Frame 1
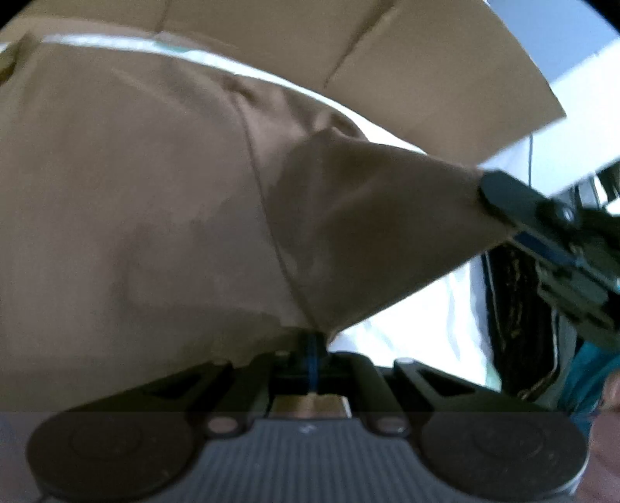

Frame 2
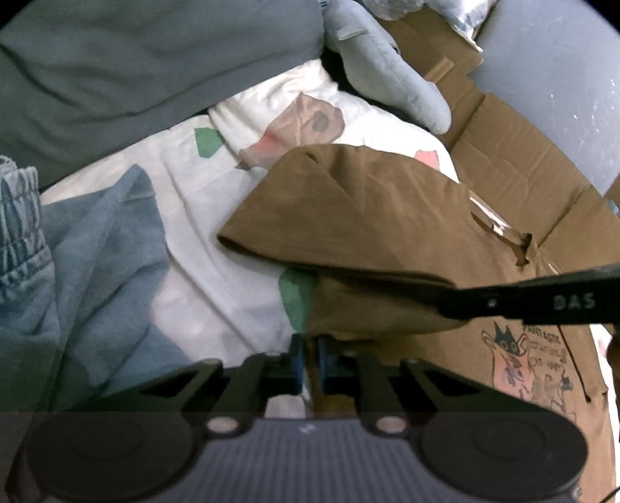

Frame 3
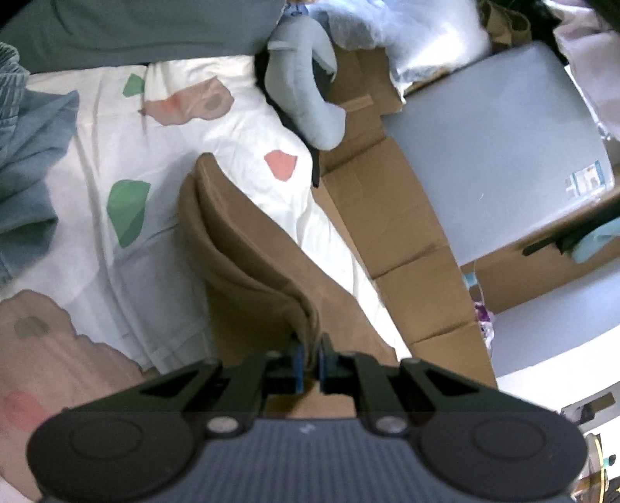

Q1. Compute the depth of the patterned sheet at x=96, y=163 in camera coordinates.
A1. It's 22.1 cm away.

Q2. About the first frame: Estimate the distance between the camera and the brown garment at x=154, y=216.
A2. Approximately 12.2 cm.

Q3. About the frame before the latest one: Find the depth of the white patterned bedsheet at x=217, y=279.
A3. It's about 16.6 cm away.

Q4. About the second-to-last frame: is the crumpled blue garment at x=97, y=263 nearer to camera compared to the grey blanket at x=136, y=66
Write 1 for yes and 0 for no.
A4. 1

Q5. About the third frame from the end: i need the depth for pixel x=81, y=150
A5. Close to 10.8 cm.

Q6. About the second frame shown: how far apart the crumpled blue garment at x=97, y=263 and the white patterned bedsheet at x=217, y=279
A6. Close to 7.3 cm.

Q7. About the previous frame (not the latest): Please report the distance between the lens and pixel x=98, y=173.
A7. Somewhere near 19.2 cm.

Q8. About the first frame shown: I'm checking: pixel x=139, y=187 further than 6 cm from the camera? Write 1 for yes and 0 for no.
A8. 1

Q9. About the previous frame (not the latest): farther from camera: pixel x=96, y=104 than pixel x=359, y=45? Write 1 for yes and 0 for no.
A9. 0

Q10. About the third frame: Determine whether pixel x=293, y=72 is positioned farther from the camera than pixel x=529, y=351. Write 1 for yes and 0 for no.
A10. 0

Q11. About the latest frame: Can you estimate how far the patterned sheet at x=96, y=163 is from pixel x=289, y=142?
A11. Straight line: 31.9 cm.

